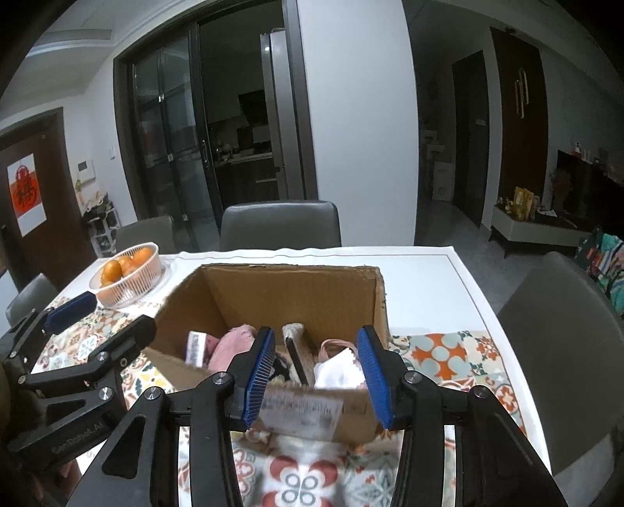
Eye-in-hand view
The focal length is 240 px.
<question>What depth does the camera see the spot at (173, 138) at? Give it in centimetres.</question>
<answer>133.0 centimetres.</answer>
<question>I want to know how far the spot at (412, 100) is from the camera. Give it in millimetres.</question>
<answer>964 millimetres.</answer>
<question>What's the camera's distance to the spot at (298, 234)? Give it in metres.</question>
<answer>0.640 metres.</answer>
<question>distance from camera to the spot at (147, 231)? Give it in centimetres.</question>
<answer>72.4 centimetres.</answer>
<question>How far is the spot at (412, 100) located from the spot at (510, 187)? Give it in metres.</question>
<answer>1.552 metres.</answer>
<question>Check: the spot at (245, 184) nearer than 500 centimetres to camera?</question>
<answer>Yes.</answer>
